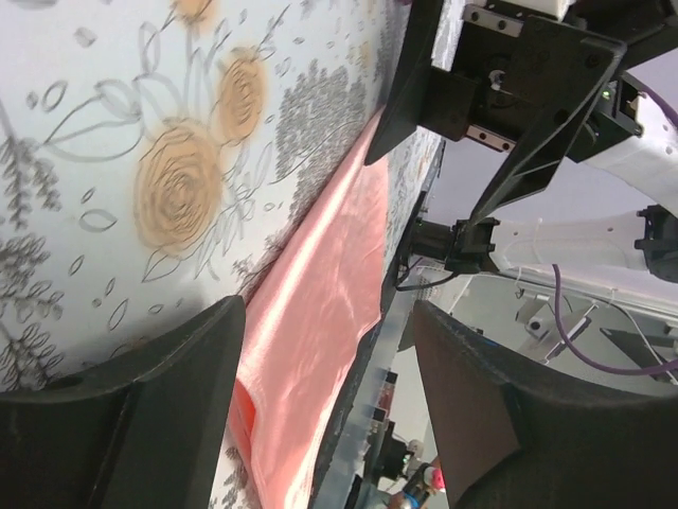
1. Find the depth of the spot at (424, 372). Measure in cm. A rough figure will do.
13 cm, roughly.
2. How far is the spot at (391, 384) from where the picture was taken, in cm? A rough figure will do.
Around 104 cm.
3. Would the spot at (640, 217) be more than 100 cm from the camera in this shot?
no
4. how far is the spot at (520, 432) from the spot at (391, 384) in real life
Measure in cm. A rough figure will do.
Roughly 103 cm.
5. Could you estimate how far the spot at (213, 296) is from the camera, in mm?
I'd estimate 155 mm.
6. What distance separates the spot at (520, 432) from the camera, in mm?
It's about 66 mm away.
